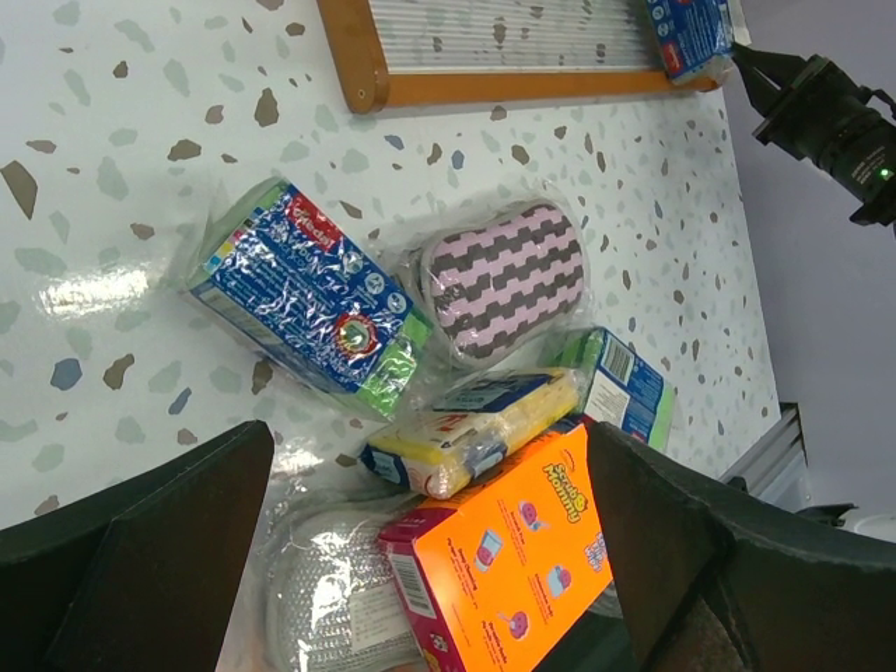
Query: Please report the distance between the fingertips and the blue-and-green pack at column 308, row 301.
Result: 143 millimetres.
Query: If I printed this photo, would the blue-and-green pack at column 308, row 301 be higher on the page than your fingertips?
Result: Yes.
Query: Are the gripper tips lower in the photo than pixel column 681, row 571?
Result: No.
